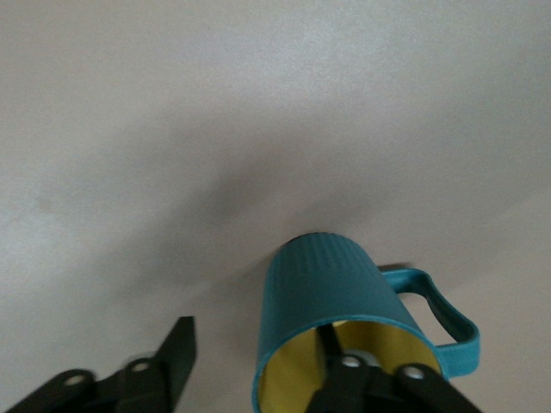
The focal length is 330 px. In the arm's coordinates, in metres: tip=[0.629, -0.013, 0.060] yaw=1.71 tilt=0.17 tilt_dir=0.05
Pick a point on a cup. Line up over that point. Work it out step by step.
Cup: at (327, 275)
Going straight down, the gripper lands at: (255, 329)
Gap right in the picture ≈ 0.036 m
Gap up in the picture ≈ 0.024 m
Picture right, in the arm's axes = (cos(yaw), sin(yaw)) = (cos(1.71), sin(1.71)) = (-0.139, 0.990)
Picture up, in the arm's axes = (-sin(yaw), cos(yaw)) = (-0.990, -0.139)
Move = gap right · picture right + gap up · picture up = 0.036 · (-0.139, 0.990) + 0.024 · (-0.990, -0.139) = (-0.029, 0.032) m
Goal = tip + move = (0.629, -0.013) + (-0.029, 0.032) = (0.600, 0.019) m
Distance to move = √((-0.029)² + 0.032²) = 0.043 m
Lined up before the move (within 0.02 m)? 0.043 ≥ 0.02, so no
